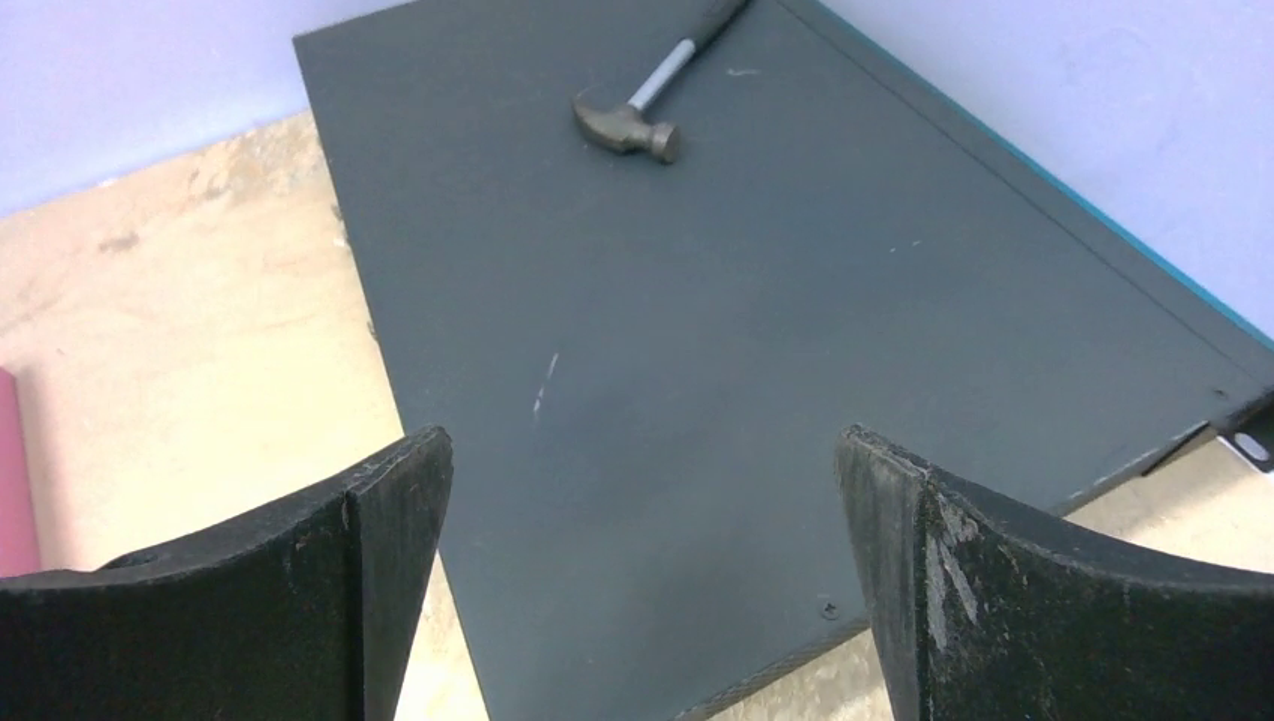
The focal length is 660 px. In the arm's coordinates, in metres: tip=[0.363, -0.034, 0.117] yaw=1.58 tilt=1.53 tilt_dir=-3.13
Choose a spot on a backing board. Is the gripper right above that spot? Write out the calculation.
Backing board: pixel (648, 319)
Going straight down, the gripper lands at: (666, 548)
Error right in the picture: about -0.005 m
Error up in the picture: about 0.091 m
Picture right, in the arm's axes = (cos(yaw), sin(yaw)) = (cos(1.58), sin(1.58)) = (-0.009, 1.000)
Picture up, in the arm's axes = (-sin(yaw), cos(yaw)) = (-1.000, -0.009)
Move = error right * picture right + error up * picture up = -0.005 * (-0.009, 1.000) + 0.091 * (-1.000, -0.009) = (-0.091, -0.006) m
Goal = tip + move = (0.363, -0.034) + (-0.091, -0.006) = (0.272, -0.040) m
Length of the move = sqrt((-0.091)^2 + (-0.006)^2) = 0.091 m
Lined up (within 0.02 m)? 0.091 >= 0.02, so no
